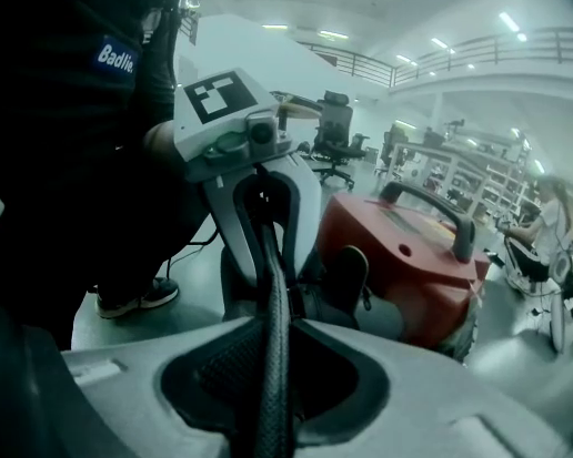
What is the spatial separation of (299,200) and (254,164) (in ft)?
0.181

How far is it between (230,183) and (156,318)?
62.1cm

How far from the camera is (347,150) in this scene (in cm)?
179.8

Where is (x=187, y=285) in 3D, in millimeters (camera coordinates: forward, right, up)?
(597, -402, -230)

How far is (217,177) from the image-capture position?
0.463ft

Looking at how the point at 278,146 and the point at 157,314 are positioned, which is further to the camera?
the point at 157,314

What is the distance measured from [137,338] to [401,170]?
17.923 ft

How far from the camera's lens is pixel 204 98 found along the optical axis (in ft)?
0.410

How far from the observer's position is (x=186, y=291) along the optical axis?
57.6 centimetres

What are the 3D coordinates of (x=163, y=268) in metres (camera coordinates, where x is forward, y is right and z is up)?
(0.654, -0.565, -0.183)

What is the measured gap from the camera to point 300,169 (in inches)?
6.11

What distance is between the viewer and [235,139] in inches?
5.31

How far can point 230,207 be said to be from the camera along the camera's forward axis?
5.31 inches

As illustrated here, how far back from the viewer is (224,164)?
0.141 metres

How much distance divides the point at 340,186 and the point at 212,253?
5.631ft

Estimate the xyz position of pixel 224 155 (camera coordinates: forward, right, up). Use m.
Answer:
(0.135, -0.053, 0.064)

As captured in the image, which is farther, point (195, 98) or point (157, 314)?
point (157, 314)

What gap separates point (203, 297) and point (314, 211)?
24.27 inches

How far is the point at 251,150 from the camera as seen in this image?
142 millimetres

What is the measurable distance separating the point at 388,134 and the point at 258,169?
14.070ft

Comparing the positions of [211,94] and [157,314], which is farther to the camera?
[157,314]
